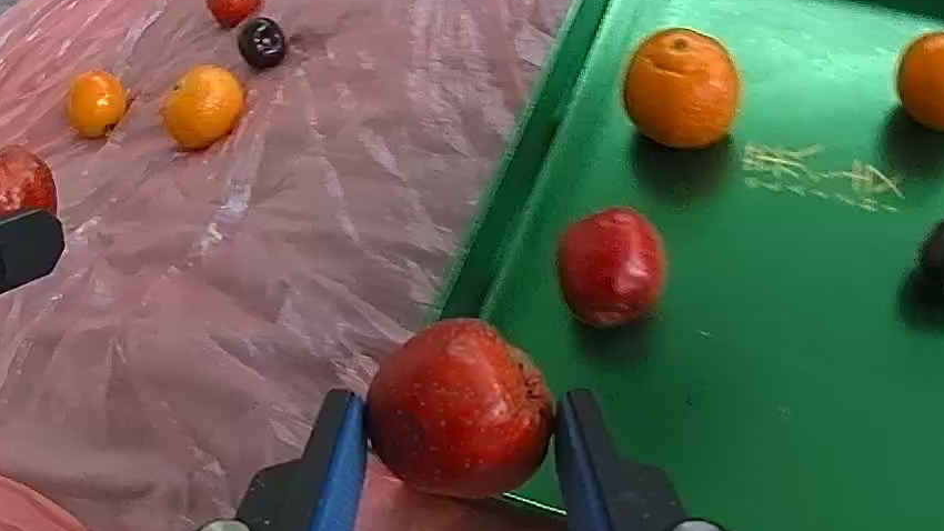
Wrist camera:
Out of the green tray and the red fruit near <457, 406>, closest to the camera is the red fruit.
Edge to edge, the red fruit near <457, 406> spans 3 centimetres.
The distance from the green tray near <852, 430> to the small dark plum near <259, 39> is 33 centimetres.
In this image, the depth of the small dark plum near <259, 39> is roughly 36 centimetres.
